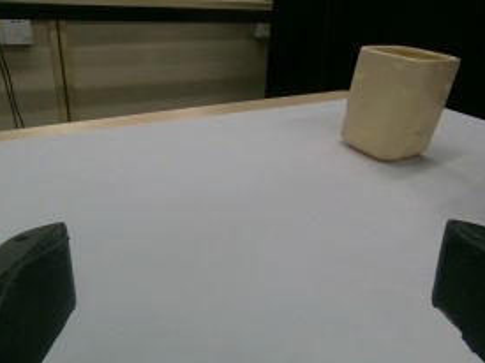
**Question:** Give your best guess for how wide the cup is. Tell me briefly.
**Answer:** Approximately 9.8 centimeters.

